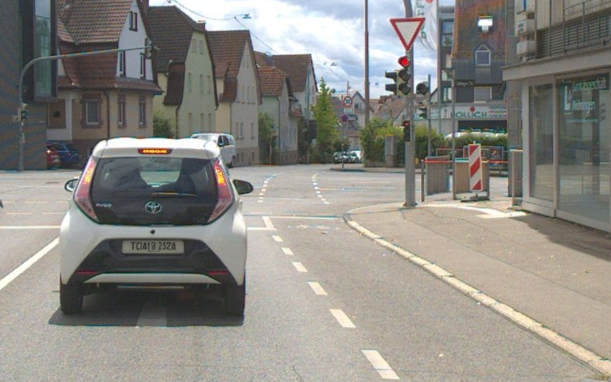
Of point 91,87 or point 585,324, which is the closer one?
point 585,324

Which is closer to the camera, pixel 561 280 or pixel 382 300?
pixel 382 300

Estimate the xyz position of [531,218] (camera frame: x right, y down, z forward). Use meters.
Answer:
(3.89, 0.44, 20.26)

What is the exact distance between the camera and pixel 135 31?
74206mm

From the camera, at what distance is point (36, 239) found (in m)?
17.3

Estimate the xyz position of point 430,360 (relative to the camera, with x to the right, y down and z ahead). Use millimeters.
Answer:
(884, 1139, 8305)

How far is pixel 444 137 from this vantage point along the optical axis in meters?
56.5

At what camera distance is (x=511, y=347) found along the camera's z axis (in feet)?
29.4

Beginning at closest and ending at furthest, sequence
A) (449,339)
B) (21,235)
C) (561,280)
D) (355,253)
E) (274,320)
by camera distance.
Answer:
1. (449,339)
2. (274,320)
3. (561,280)
4. (355,253)
5. (21,235)

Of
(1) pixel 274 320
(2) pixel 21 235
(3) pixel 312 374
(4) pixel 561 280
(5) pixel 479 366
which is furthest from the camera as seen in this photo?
(2) pixel 21 235

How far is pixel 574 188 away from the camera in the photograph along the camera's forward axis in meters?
18.7

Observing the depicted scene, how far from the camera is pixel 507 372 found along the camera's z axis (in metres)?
7.96

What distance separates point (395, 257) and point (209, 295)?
244 inches

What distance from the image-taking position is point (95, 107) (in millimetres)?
71482

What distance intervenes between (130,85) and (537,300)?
63.7 metres

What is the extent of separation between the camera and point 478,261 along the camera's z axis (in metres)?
14.5

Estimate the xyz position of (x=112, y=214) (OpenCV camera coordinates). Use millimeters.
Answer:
(-1581, 185, 9430)

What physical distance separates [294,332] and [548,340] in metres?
2.00

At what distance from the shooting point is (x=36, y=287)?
38.4 ft

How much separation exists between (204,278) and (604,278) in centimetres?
509

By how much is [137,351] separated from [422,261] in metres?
7.06

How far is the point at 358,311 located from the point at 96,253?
2467mm

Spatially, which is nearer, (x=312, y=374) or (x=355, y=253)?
(x=312, y=374)
